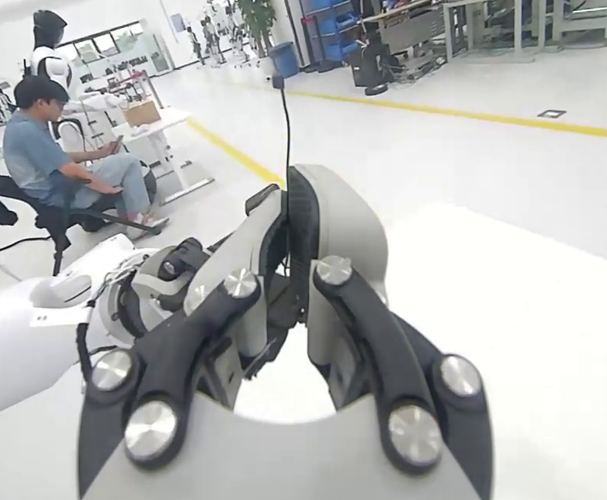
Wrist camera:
(1) i need the depth for point (567, 239)
1. 1.51 metres
2. 2.17 metres
3. 1.05 metres
Solution: 1
(2) i need the depth for point (265, 165)
1. 1.31 metres
2. 2.92 metres
3. 4.37 metres
4. 1.96 metres
Solution: 2
(3) i need the depth for point (526, 485)
1. 0.68 metres
2. 0.21 metres
3. 0.38 metres
4. 1.23 metres
Solution: 3
